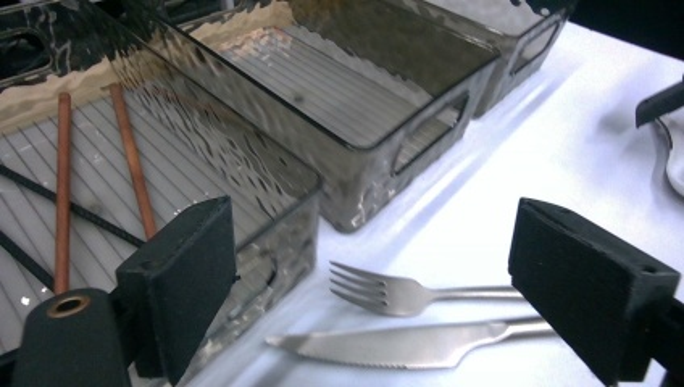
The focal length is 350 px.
From the steel fork located at column 387, row 292 to the steel knife located at column 387, row 347 it is 3.1cm.
The estimated depth of the steel knife located at column 387, row 347 from the camera is 17.9cm.
Of the steel fork located at column 387, row 292 and the surface at column 636, row 131, the one nearer the lens is the steel fork located at column 387, row 292.
The camera is separated from the surface at column 478, row 174 by 27.2cm.
The surface at column 55, row 284 is at a depth of 18.6cm.
Looking through the camera, the surface at column 175, row 195 is about 23.5cm away.
The surface at column 115, row 131 is at a depth of 27.0cm.
As far as I can tell, the surface at column 534, row 278 is 8.4cm from the camera.
